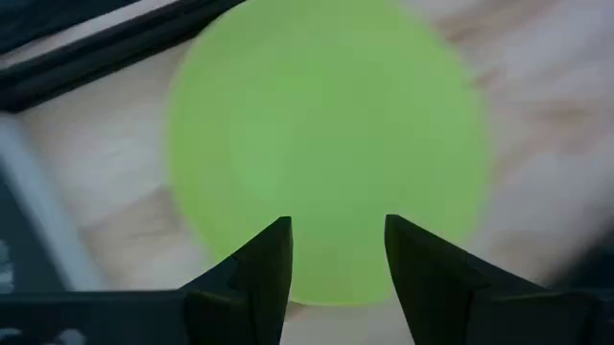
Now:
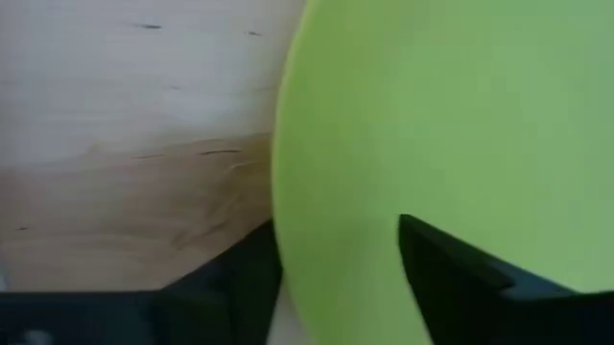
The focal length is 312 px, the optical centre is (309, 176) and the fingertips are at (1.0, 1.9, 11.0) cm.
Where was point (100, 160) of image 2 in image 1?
[118, 208]
